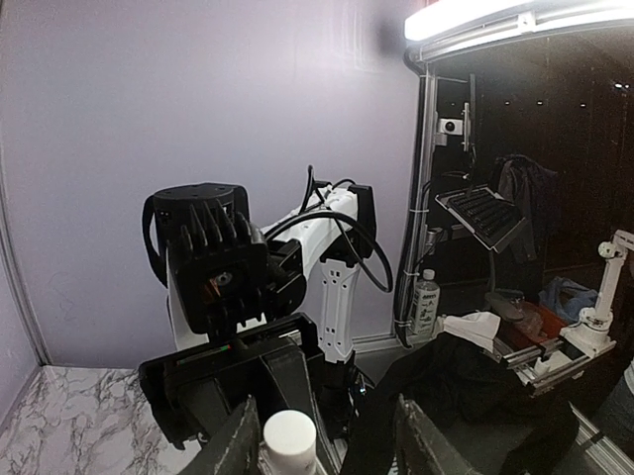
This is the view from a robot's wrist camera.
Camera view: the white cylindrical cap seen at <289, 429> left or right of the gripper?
left

